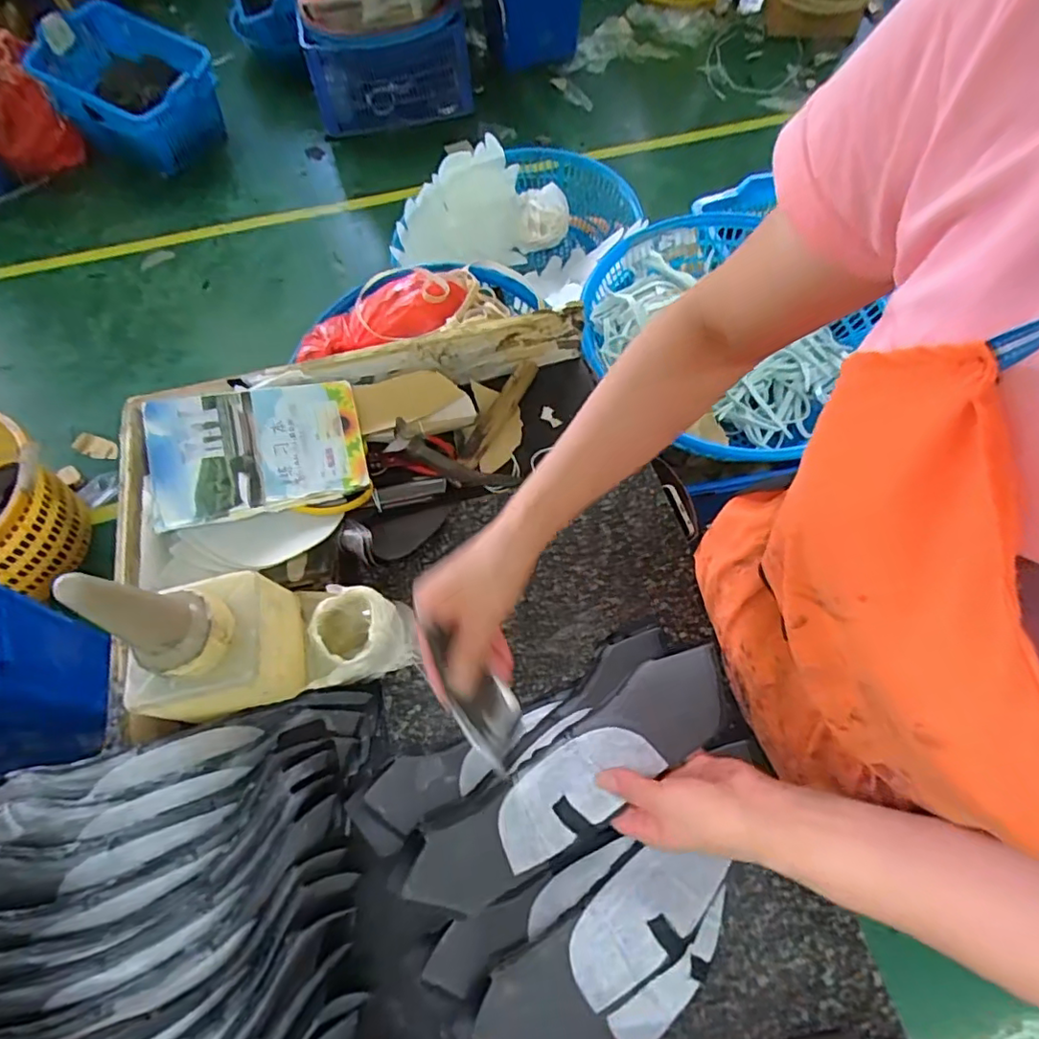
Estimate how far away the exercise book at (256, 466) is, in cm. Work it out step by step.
Endpoints: (147, 468), (363, 438)
True span ≈ 23.3 cm
Span in the image = sqrt((363 - 147)^2 + (468 - 438)^2) = 218 px
Focal length ≈ 580 px
Depth = focal length * true span / span in the image = 580 * 23.3 / 218 = 62.0 cm
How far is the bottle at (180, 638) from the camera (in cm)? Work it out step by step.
Endpoints: (58, 601), (300, 599)
True span ≈ 19.5 cm
Span in the image = sqrt((300 - 58)^2 + (601 - 599)^2) = 242 px
Depth = focal length * true span / span in the image = 580 * 19.5 / 242 = 46.7 cm
